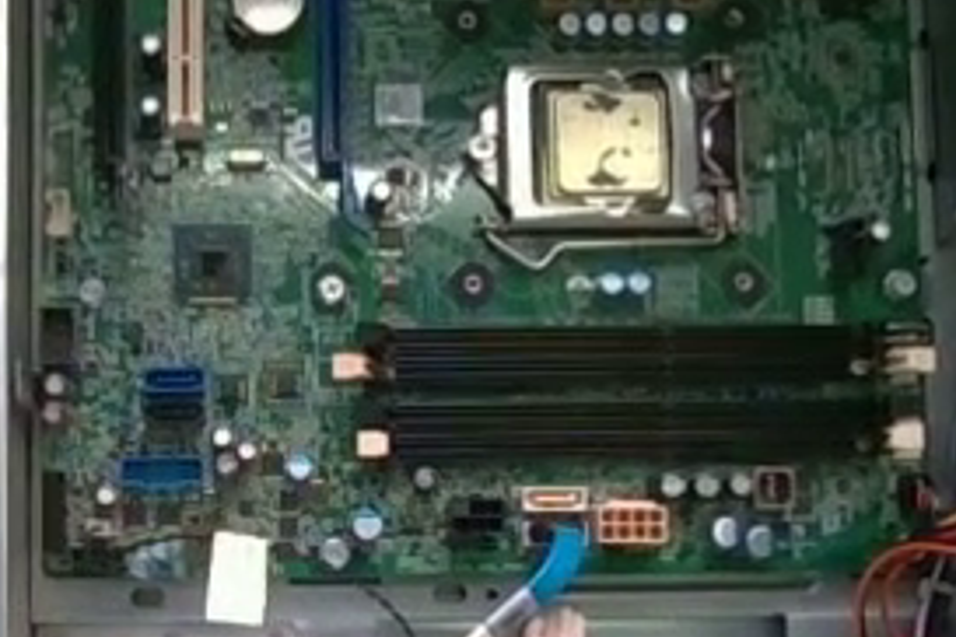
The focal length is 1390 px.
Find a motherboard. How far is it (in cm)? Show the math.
Position in the image: (481, 183)
Edge pixels: (43, 117), (912, 117)
Span in pixels = 912 - 43 = 869 px
Real span ~ 24.8 cm
Distance from the camera = focal length * real span / span in pixels = 1390 * 24.8 / 869 = 39.7 cm
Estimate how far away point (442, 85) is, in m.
0.39
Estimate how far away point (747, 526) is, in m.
0.38
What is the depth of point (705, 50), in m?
0.39
